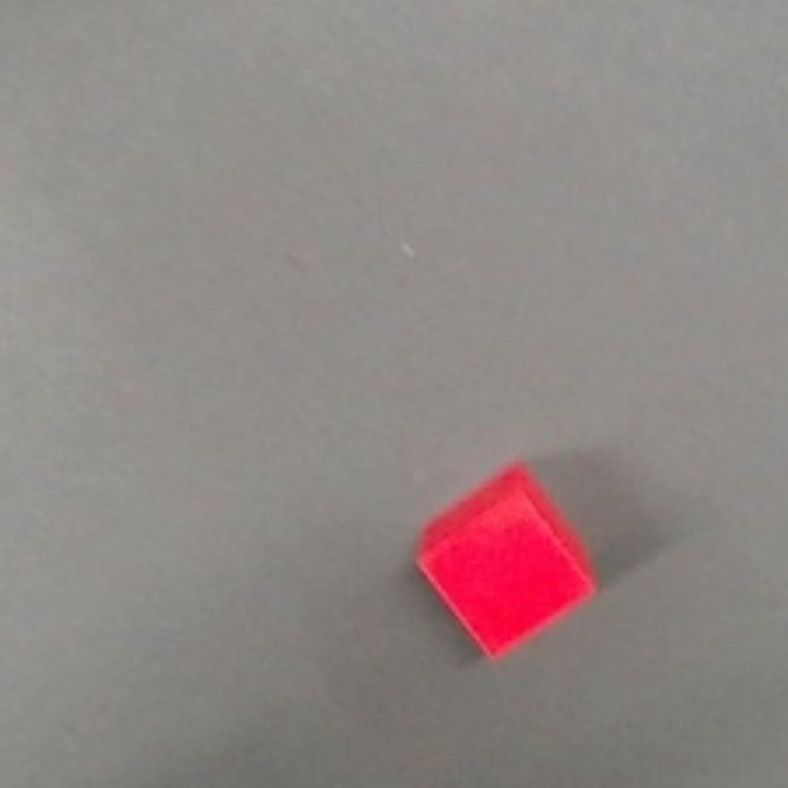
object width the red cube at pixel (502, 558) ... 41 millimeters.
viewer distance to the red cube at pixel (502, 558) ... 381 millimeters.
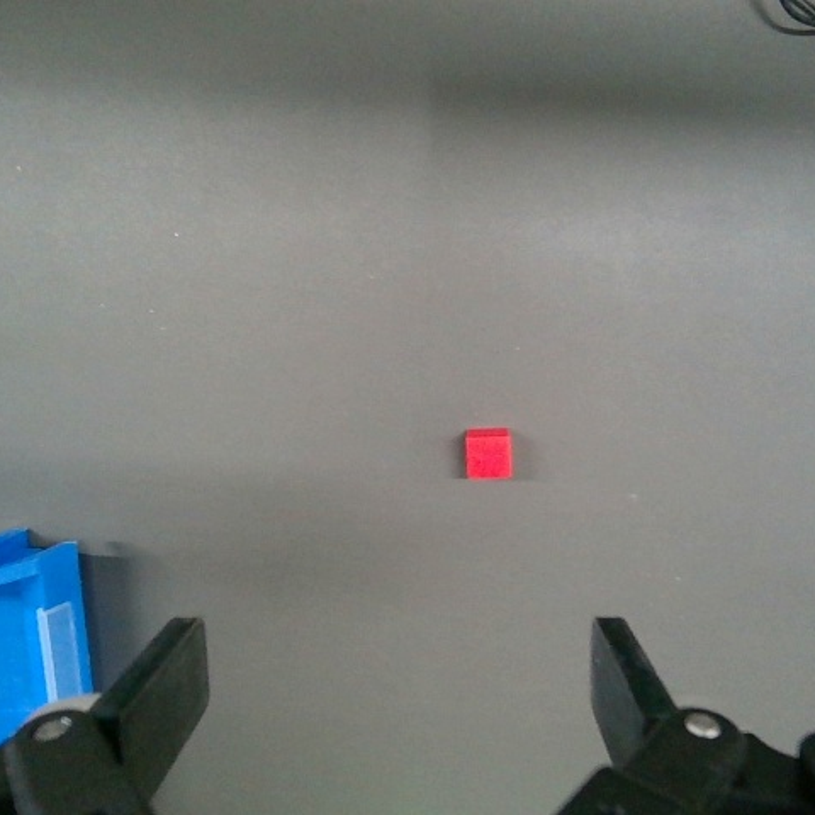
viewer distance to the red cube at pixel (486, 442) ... 560 millimeters.
